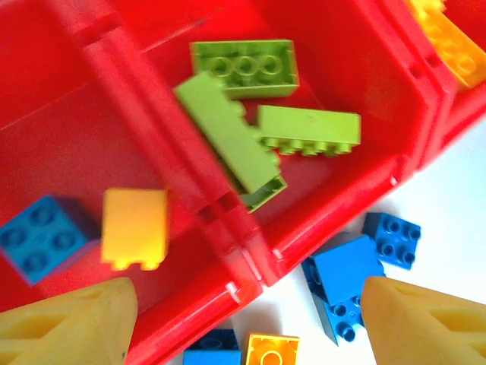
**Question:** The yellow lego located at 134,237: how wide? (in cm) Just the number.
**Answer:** 3.2

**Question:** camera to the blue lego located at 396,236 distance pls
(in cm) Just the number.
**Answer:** 19.9

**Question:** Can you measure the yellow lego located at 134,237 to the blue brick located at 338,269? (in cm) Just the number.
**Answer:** 12.0

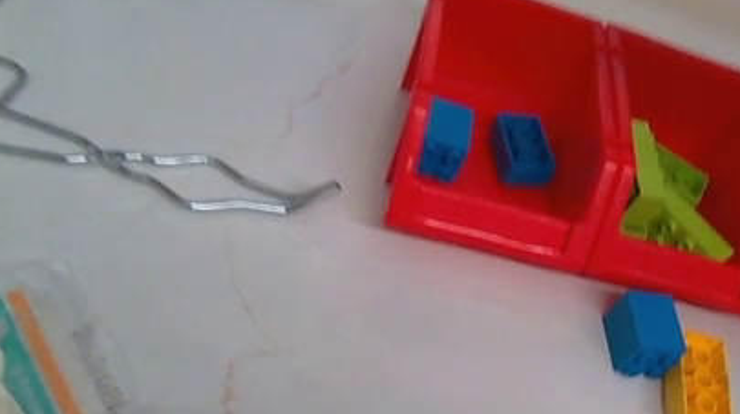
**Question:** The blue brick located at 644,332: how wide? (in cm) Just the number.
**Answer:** 4.3

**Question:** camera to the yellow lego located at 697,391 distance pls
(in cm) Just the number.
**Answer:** 41.2

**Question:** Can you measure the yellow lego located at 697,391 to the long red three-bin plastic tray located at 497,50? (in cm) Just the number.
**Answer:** 26.6

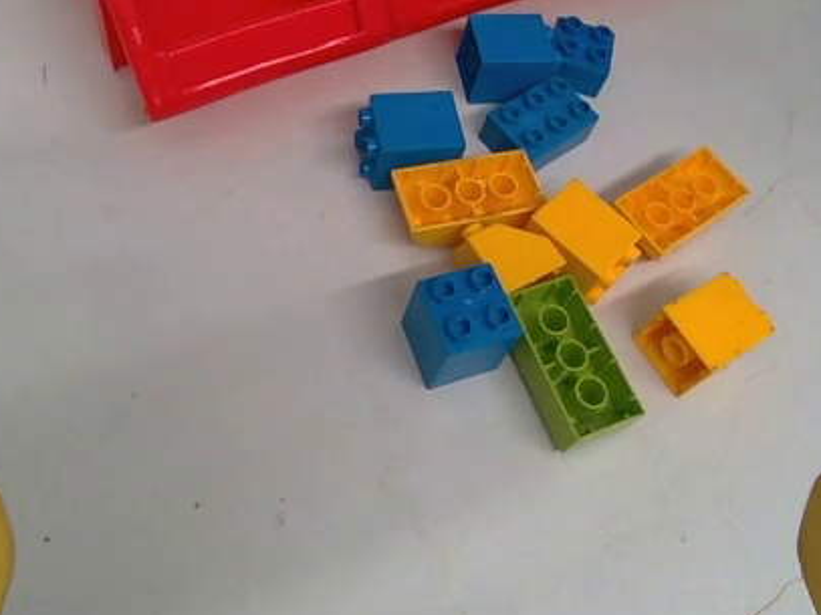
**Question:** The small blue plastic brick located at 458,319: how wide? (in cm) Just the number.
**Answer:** 4.2

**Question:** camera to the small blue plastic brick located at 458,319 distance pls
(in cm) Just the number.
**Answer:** 29.2

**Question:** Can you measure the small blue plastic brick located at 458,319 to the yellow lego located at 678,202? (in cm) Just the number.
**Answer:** 13.8

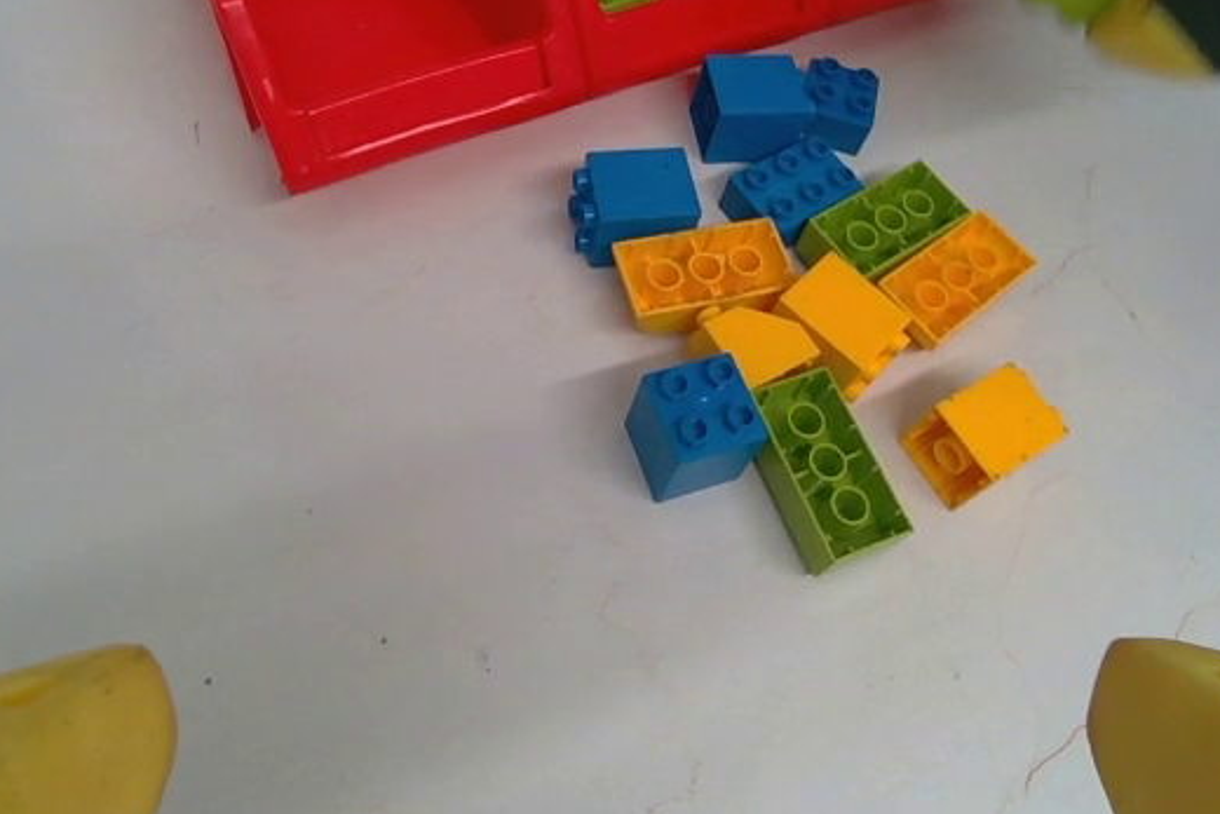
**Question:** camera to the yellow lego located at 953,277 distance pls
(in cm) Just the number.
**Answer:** 35.6

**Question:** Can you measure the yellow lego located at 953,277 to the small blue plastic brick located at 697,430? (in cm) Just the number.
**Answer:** 13.7

